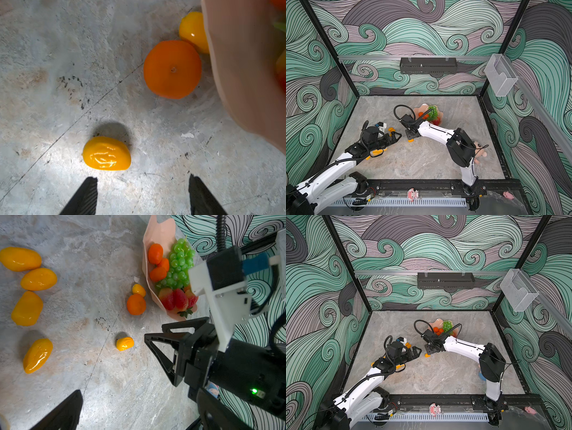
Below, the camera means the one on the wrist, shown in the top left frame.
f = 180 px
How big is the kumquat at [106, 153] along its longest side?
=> 0.037 meters.
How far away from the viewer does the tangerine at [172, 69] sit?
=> 0.130 meters.
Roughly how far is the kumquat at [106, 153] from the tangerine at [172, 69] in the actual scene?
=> 0.077 meters.
